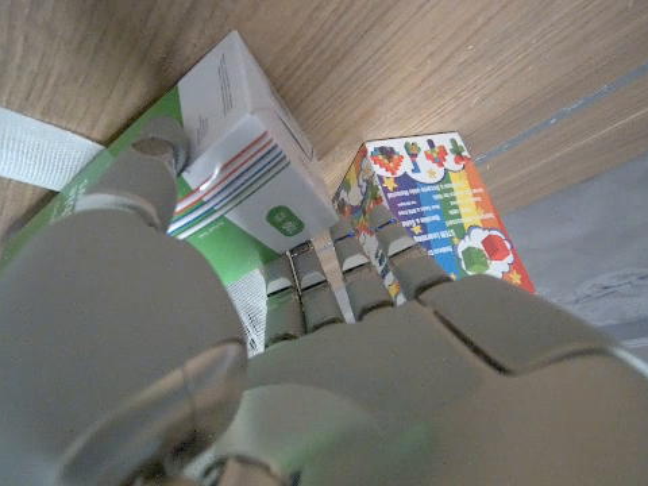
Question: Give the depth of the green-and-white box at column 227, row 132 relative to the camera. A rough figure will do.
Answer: 101 mm

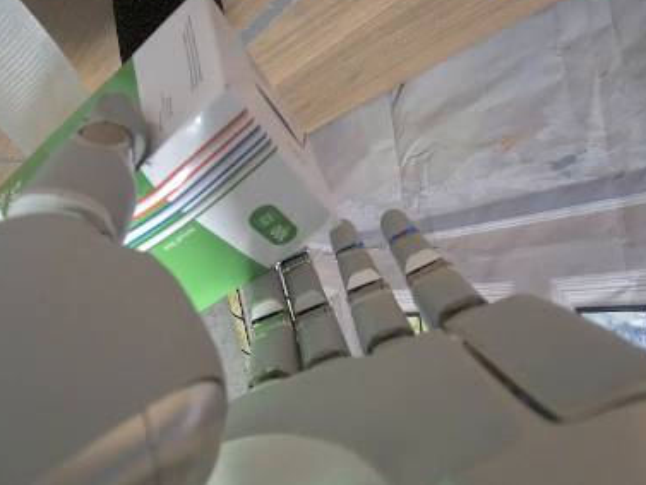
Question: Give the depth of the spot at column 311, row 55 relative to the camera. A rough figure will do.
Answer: 421 mm

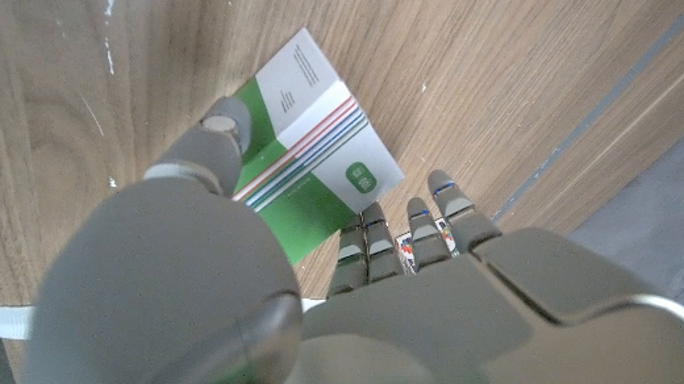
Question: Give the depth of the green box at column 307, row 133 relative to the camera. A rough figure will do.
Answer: 130 mm

